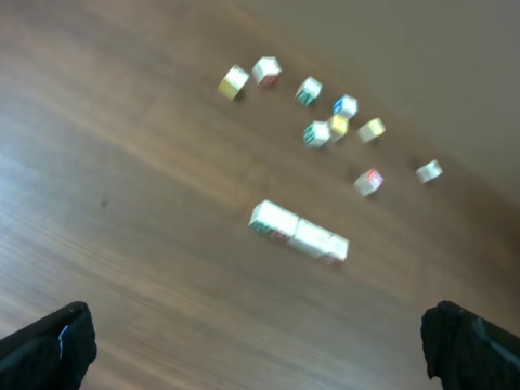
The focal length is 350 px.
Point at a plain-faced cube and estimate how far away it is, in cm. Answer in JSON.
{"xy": [268, 69], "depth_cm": 58.4}
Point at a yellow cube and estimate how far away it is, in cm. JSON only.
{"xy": [337, 120], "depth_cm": 61.8}
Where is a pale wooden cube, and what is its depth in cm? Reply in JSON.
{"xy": [371, 130], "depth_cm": 66.4}
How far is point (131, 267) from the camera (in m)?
0.40
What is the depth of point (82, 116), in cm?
43.7
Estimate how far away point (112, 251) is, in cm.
39.8
